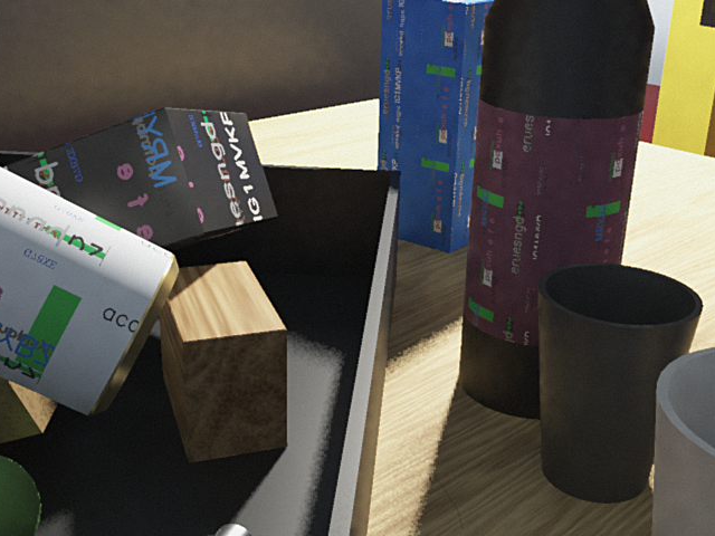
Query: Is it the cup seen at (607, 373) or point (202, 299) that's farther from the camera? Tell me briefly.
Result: Point (202, 299) sits farther back.
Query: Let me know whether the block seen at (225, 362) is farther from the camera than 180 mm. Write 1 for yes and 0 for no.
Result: 1
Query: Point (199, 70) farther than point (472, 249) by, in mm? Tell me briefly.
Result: Depth difference is 588 mm.
